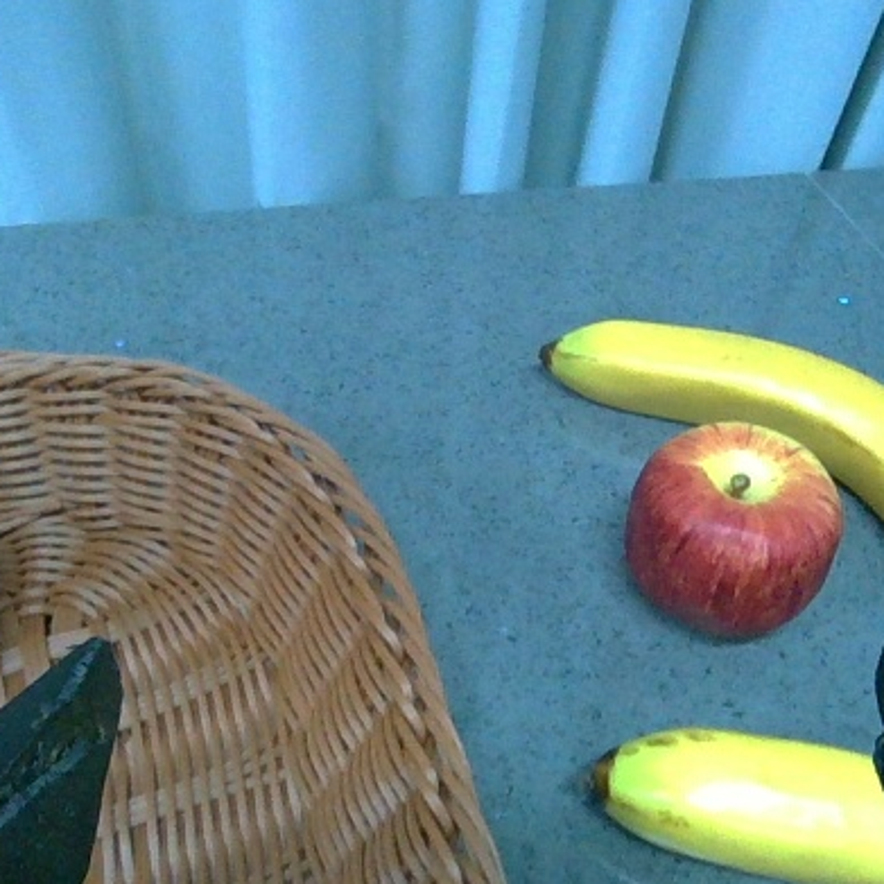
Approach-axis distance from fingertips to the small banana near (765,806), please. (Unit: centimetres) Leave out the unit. 8.8
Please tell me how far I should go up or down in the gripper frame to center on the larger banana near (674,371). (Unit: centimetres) down by 8.5
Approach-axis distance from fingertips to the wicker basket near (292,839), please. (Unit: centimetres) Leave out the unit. 8.9
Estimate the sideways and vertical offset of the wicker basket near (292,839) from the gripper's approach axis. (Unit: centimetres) left by 3.9 and down by 15.0
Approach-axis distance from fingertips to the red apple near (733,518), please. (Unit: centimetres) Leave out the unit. 15.6
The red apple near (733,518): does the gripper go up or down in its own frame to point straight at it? down
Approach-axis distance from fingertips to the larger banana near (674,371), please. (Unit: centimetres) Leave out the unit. 26.6
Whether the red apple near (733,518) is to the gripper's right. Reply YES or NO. YES.
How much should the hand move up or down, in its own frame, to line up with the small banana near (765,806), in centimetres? down by 13.4
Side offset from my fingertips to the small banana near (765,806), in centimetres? right by 9.1
